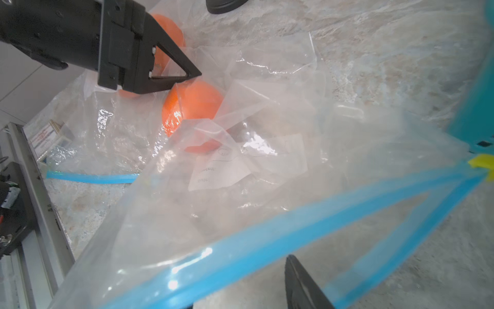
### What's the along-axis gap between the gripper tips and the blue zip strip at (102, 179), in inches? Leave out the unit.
6.4

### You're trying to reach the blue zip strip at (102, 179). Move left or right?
left

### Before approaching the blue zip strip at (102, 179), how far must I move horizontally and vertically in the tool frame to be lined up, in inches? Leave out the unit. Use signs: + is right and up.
(-8.6, -2.2)

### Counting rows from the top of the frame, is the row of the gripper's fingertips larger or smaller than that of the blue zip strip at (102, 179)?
larger

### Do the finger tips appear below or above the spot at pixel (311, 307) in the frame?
above

